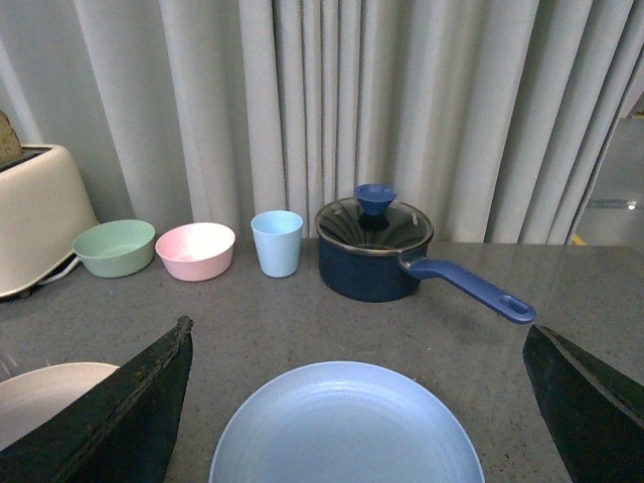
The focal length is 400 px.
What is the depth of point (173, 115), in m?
0.63
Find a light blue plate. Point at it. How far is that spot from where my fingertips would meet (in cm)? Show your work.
Where the fingertips would meet: pixel (353, 336), depth ≈ 10.0 cm
Light blue plate: pixel (346, 428), depth ≈ 37.5 cm
Forward = object depth - fingertip depth = 37.5 - 10.0 = 27.5 cm
Right of the fingertips ≈ 1.5 cm
Down from the fingertips ≈ 14.8 cm
Straight-line distance = √(forward² + right² + down²) = √(27.5² + 1.5² + 14.8²) = 31.3 cm
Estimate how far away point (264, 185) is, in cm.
65.2
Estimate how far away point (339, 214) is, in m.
0.59
